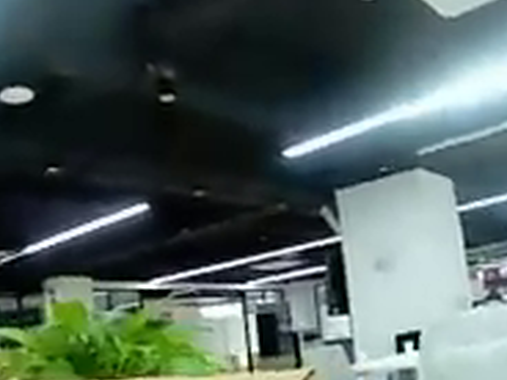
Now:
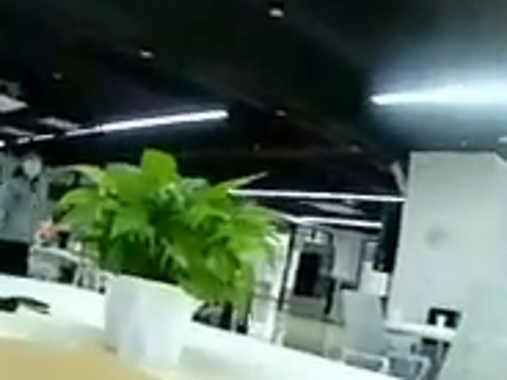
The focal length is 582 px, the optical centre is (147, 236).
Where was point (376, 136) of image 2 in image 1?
[297, 186]
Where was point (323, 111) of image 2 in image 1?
[240, 178]
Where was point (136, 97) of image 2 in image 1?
[57, 211]
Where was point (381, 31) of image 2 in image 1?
[274, 86]
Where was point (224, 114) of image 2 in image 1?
[146, 206]
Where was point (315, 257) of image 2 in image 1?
[271, 317]
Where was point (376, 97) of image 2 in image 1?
[287, 150]
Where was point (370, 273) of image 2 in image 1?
[328, 319]
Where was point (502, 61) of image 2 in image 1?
[399, 79]
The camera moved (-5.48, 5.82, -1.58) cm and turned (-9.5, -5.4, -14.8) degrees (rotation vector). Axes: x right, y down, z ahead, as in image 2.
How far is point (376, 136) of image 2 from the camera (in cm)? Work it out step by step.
In image 1: (297, 186)
Lens distortion: too large to triangulate
Depth by eye ≈ 507.7 cm
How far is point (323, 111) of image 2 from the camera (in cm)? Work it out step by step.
In image 1: (240, 178)
Lens distortion: too large to triangulate
Depth by eye ≈ 489.0 cm
